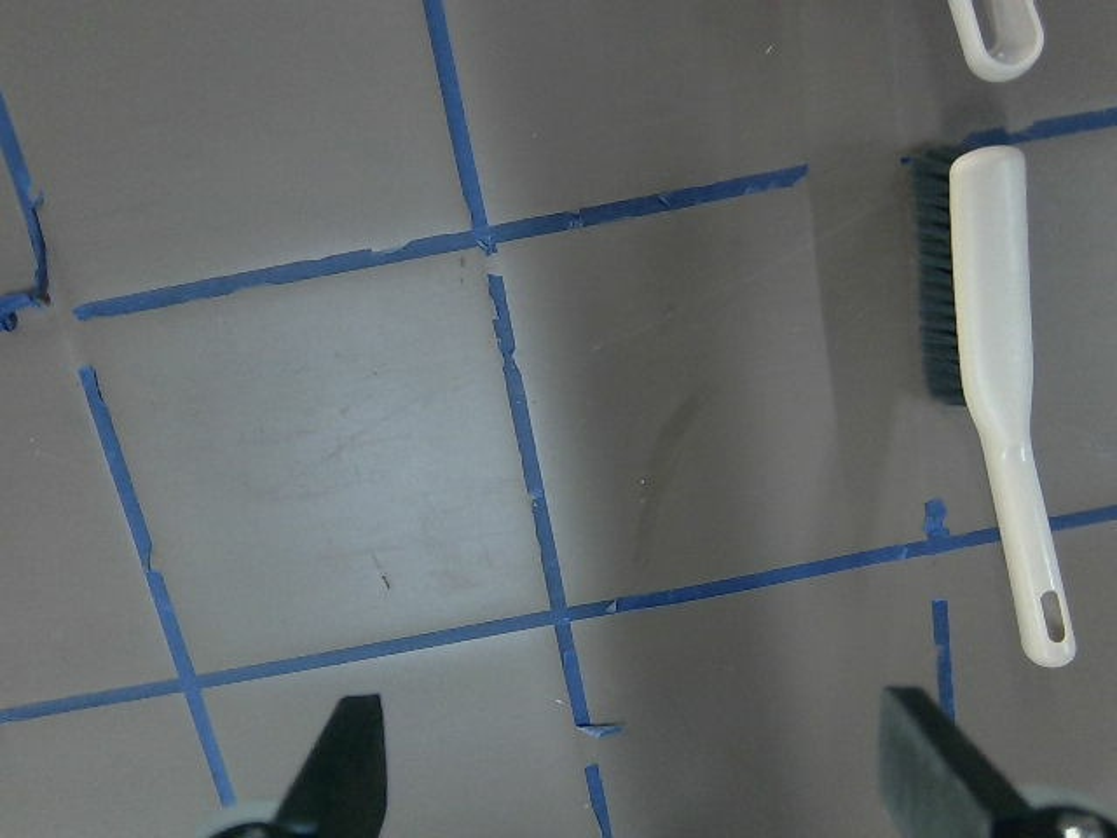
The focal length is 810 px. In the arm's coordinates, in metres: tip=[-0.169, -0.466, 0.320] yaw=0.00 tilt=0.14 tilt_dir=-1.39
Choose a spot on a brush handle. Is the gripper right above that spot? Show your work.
Brush handle: pixel (986, 175)
Spot straight below the gripper: (570, 385)
Offset right in the image ≈ 0.211 m
Offset up in the image ≈ 0.116 m
Image right, in the arm's axes = (cos(yaw), sin(yaw)) = (cos(0.00), sin(0.00)) = (1.000, 0.000)
Image up, in the arm's axes = (-sin(yaw), cos(yaw)) = (0.000, 1.000)
Move = offset right × image right + offset up × image up = 0.211 × (1.000, 0.000) + 0.116 × (0.000, 1.000) = (0.211, 0.116) m
New position = tip + move = (-0.169, -0.466) + (0.211, 0.116) = (0.042, -0.350) m
Length of the move = √(0.211² + 0.116²) = 0.241 m
Lined up (within 0.02 m)? 0.241 ≥ 0.02, so no
